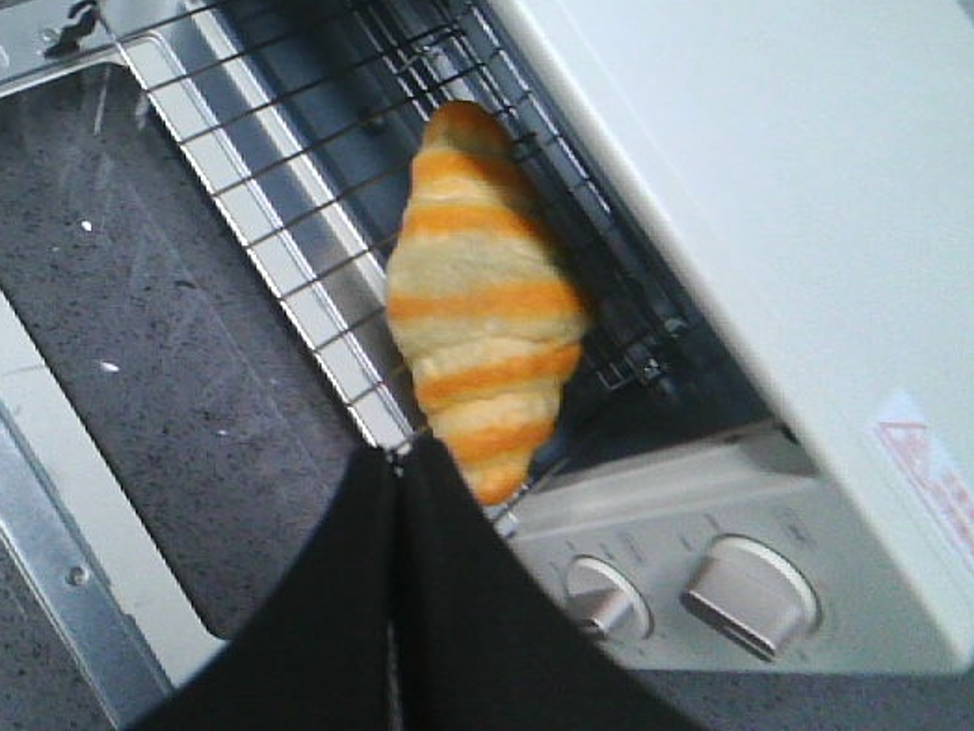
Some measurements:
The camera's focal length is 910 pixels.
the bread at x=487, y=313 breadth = 67 millimeters.
